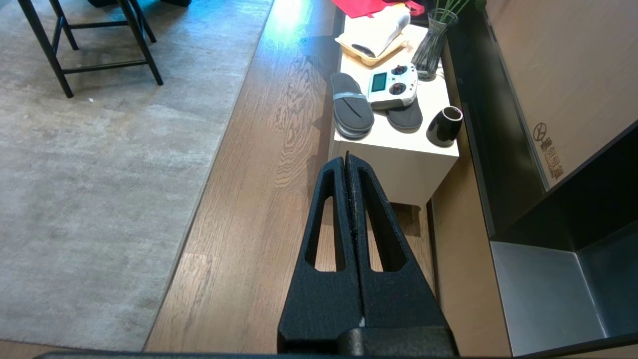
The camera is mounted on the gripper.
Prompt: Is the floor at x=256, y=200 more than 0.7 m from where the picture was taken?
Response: Yes

